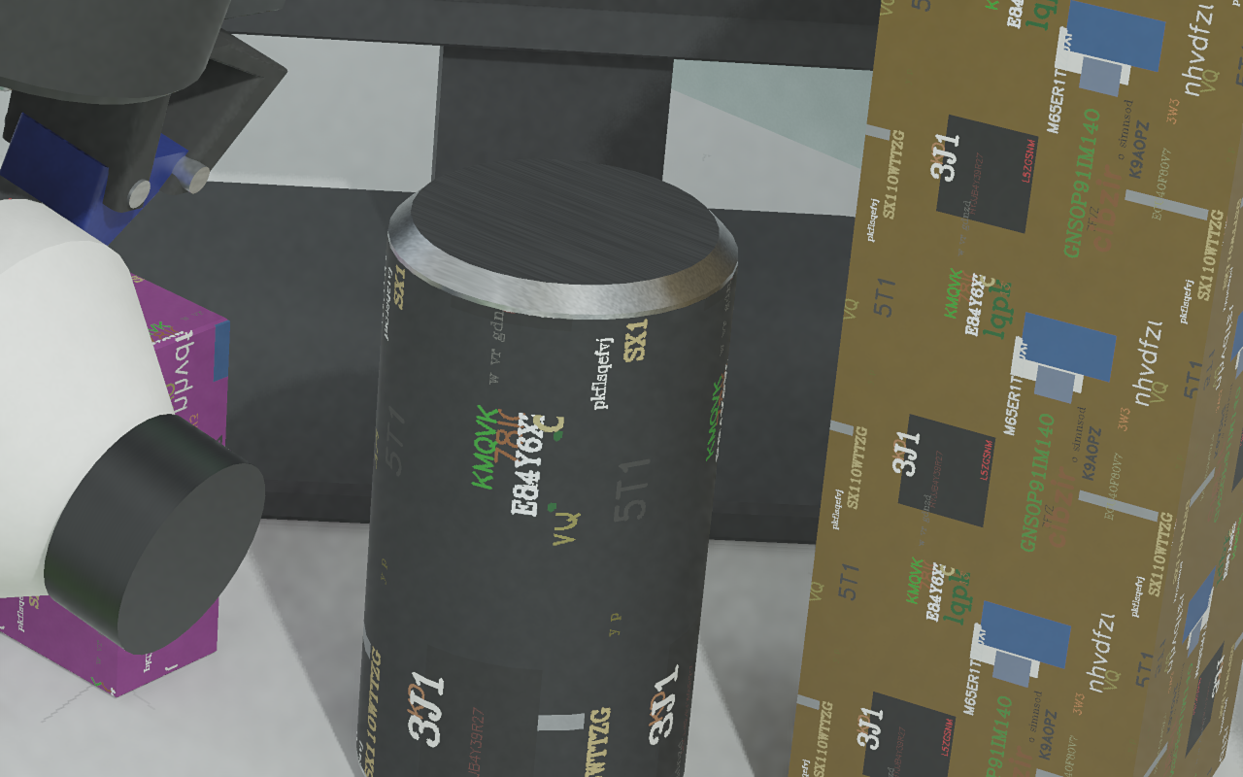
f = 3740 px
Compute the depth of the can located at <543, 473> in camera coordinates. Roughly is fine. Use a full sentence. The distance between the camera and the can located at <543, 473> comes out to 69 cm.
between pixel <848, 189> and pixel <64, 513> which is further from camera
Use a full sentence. Of pixel <848, 189> and pixel <64, 513>, the one sitting further away is pixel <848, 189>.
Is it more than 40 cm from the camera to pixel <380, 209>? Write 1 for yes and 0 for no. 1
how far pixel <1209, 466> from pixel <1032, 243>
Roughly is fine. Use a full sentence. The distance separating pixel <1209, 466> and pixel <1032, 243> is roughly 6 cm.
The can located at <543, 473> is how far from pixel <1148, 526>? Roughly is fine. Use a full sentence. Measured point to point, pixel <1148, 526> and the can located at <543, 473> are 11 cm apart.
